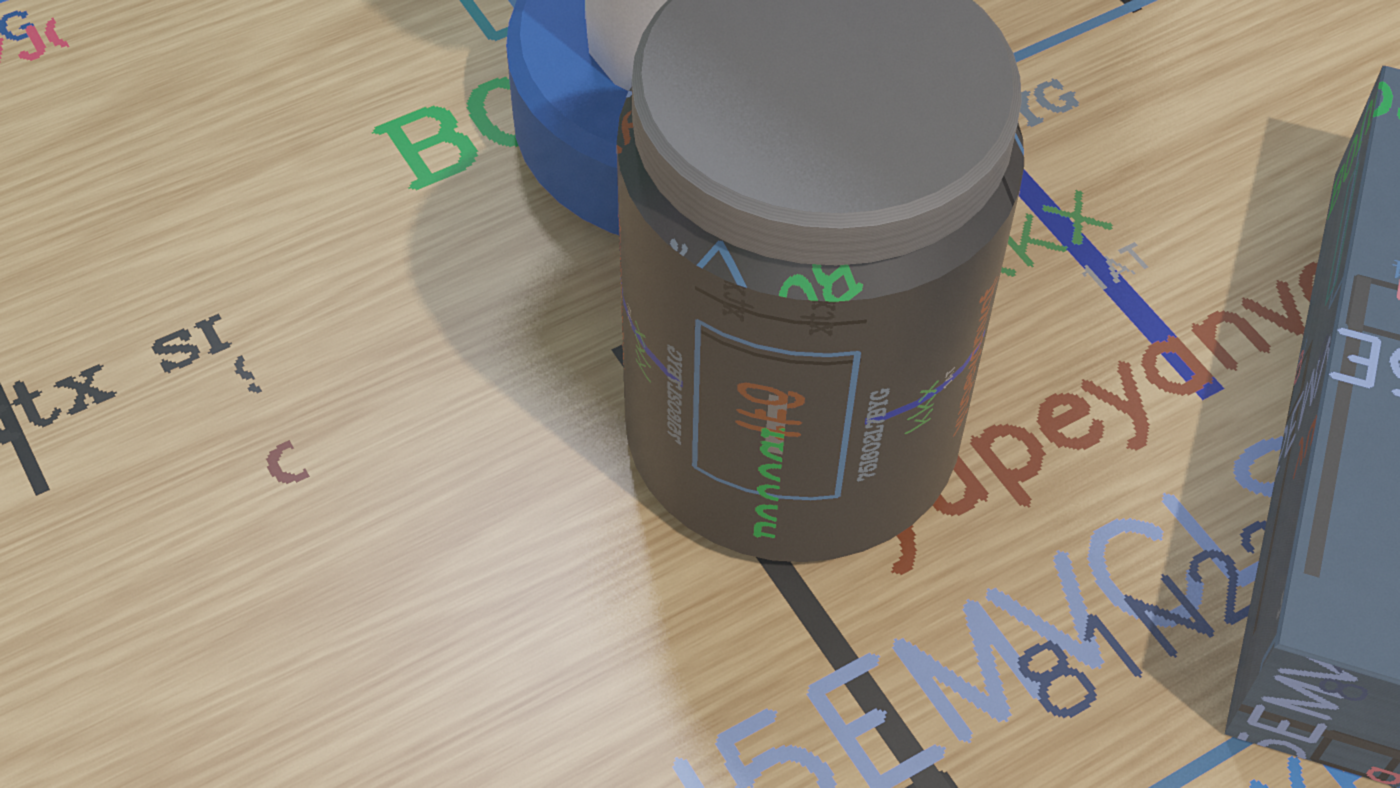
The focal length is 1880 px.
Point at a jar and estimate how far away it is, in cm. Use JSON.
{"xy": [810, 260], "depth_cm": 36.1}
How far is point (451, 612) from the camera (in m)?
0.45
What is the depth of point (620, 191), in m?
0.39
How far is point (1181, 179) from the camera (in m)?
0.53
